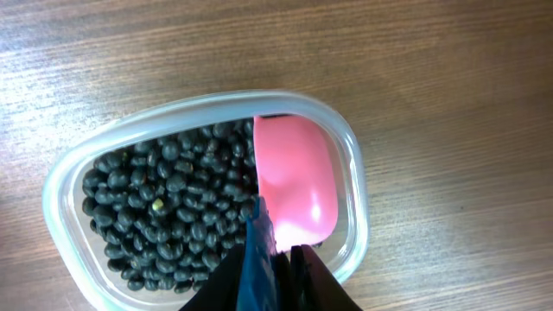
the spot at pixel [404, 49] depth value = 8 inches
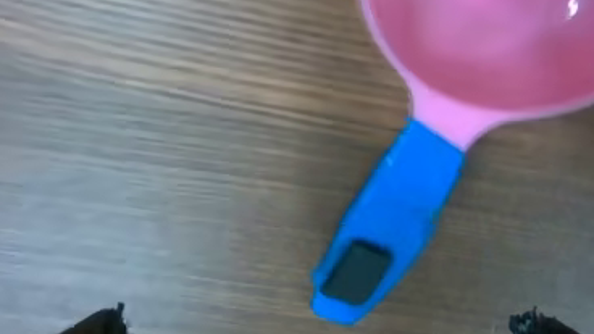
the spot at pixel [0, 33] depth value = 6 inches
